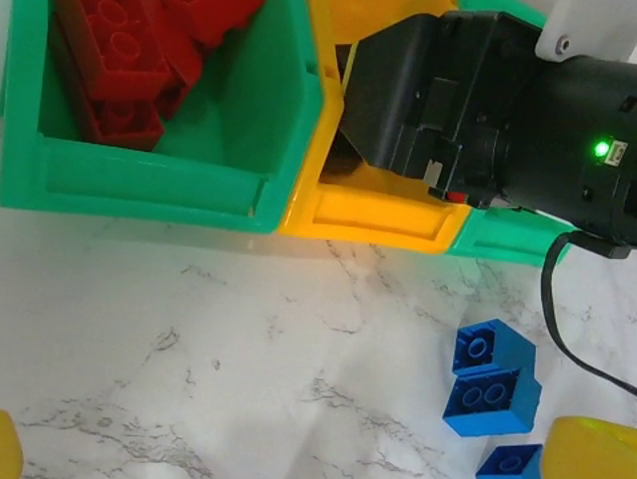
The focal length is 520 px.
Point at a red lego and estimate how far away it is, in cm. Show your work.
Pixel: (121, 63)
Edges: (69, 42), (144, 14)
Size in the image = √((144 − 69)² + (42 − 14)²) = 80 px
Real size ≈ 3.5 cm
Distance = focal length × real size / size in the image = 520 × 3.5 / 80 = 22.8 cm
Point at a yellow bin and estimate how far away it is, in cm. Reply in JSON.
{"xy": [373, 206], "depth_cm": 27.3}
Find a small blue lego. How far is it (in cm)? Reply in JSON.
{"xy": [509, 474], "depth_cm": 30.2}
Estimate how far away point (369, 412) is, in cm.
28.7
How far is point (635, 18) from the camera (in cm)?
19.3
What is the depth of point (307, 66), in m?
0.230
